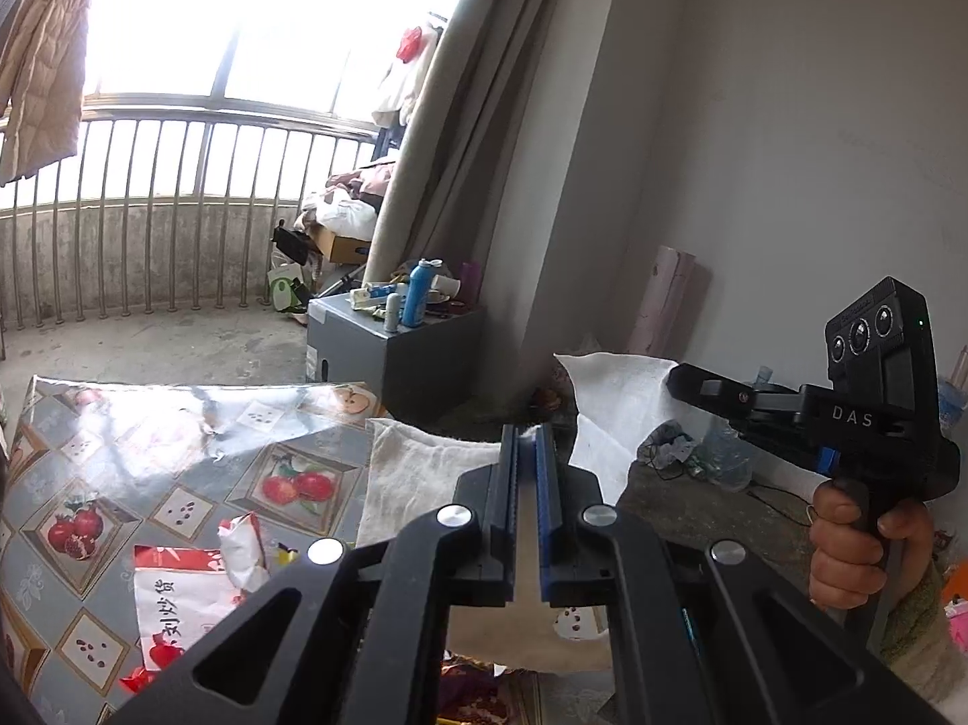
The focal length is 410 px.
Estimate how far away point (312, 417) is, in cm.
53.0
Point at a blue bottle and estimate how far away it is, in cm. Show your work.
Location: (423, 273)
Endpoints: (406, 327), (429, 260)
Size in pixels = √((429 - 406)² + (327 - 260)²) = 71 px
Physical size ≈ 20.5 cm
Depth = focal length × physical size / size in pixels = 410 × 20.5 / 71 = 118.4 cm
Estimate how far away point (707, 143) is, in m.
1.609
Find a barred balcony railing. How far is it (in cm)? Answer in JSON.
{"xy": [192, 180], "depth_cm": 147.0}
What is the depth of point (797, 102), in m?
1.327
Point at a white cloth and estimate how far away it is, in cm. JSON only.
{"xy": [416, 467], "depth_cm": 19.0}
